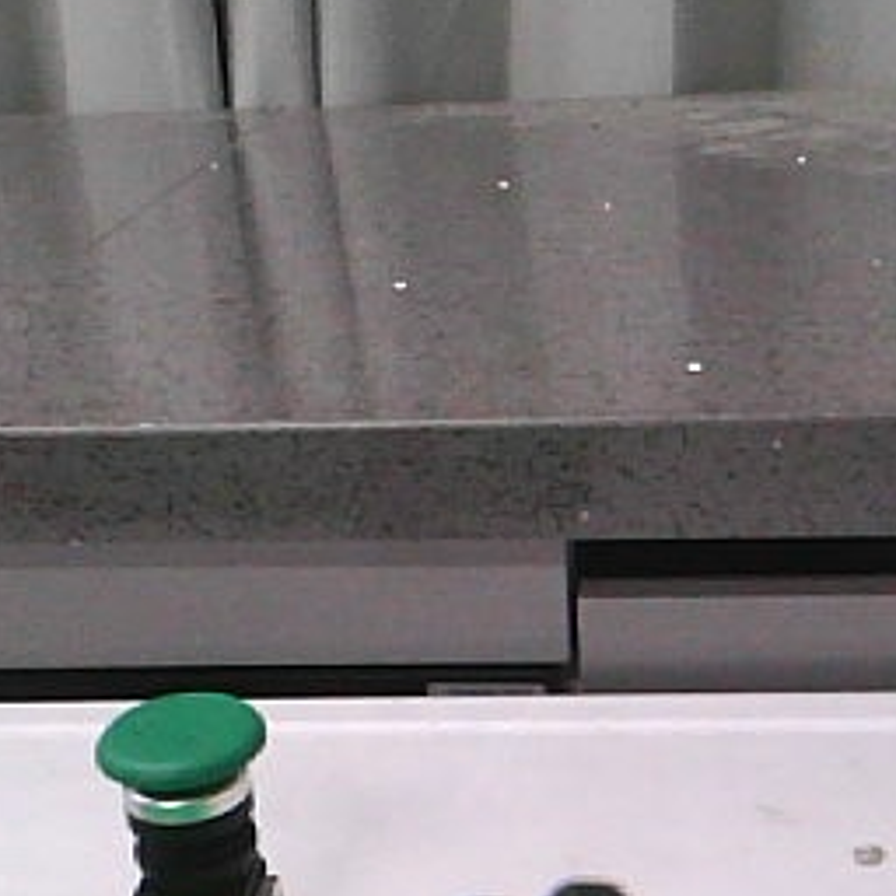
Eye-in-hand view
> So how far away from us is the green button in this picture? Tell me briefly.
The green button sits about 39.4 centimeters away.
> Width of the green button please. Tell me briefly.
My estimate is 3.7 centimeters.
